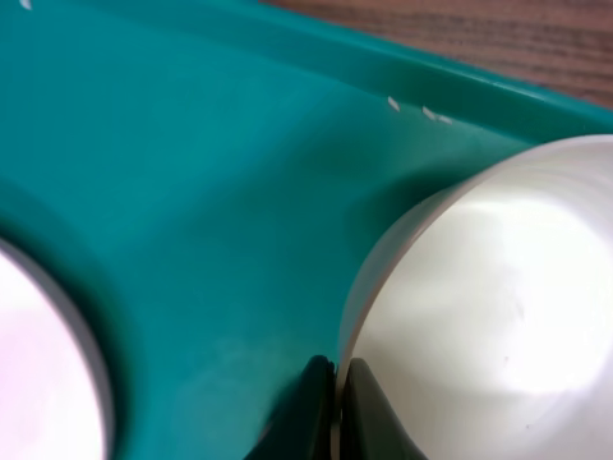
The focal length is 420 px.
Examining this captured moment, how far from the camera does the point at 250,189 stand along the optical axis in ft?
0.564

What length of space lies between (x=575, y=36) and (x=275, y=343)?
0.171m

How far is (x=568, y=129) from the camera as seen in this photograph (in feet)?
0.477

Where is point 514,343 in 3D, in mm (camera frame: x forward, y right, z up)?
(138, 72, -39)

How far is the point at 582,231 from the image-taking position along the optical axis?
0.125 meters

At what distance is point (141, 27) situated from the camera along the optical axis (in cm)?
16.9

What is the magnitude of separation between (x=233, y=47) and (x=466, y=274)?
12.3 cm

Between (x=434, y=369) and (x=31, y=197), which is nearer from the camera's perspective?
(x=434, y=369)

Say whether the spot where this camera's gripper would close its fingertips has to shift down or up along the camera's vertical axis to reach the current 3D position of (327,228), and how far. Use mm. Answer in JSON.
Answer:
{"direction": "up", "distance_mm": 35}

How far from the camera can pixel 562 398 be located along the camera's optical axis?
13.5 centimetres

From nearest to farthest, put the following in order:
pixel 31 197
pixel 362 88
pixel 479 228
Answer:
pixel 479 228 → pixel 362 88 → pixel 31 197

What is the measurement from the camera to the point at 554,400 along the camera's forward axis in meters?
0.135

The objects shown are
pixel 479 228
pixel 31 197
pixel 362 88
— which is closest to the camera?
pixel 479 228

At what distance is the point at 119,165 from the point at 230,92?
56 millimetres

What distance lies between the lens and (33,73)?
0.178m

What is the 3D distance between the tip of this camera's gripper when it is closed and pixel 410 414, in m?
0.050

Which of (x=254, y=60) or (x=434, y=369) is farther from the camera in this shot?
(x=254, y=60)

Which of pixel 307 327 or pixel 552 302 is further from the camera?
pixel 307 327

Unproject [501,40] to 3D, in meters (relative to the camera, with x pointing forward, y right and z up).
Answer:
(0.154, 0.075, 0.073)

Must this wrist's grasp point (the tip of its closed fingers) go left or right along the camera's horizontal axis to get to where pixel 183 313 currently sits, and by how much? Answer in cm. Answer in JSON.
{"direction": "left", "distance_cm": 6.0}

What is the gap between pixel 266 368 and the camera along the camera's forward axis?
18.1cm

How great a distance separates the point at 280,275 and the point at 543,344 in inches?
4.02

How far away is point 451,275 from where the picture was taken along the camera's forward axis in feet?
0.447

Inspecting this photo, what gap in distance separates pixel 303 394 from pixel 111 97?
0.501 ft

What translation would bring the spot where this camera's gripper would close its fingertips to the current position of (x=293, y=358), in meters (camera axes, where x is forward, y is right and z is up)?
(0.084, -0.012, -0.021)

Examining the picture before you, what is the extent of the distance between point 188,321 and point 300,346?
0.050 m

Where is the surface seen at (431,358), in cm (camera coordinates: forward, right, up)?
(13.5, 4.2, -4.3)
